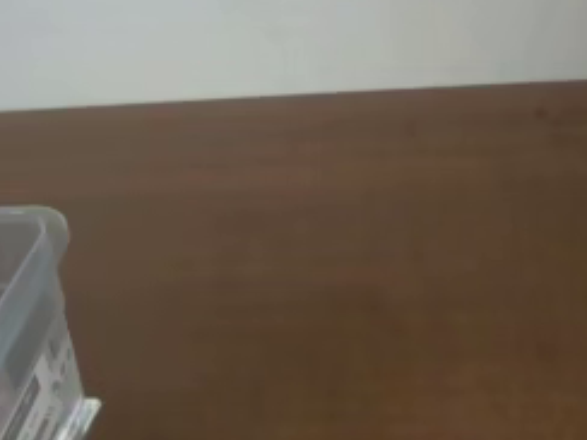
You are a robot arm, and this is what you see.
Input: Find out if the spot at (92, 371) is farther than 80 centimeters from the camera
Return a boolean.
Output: False
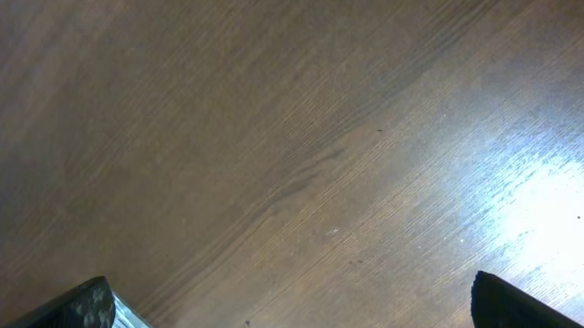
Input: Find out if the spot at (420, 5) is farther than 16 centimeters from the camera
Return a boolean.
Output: True
